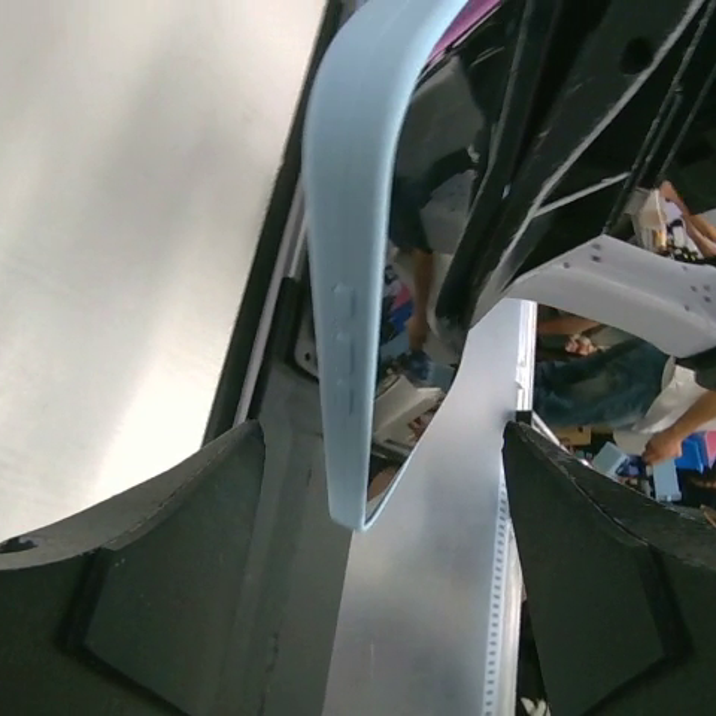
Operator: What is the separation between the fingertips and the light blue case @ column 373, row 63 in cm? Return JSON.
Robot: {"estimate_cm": 9.4}
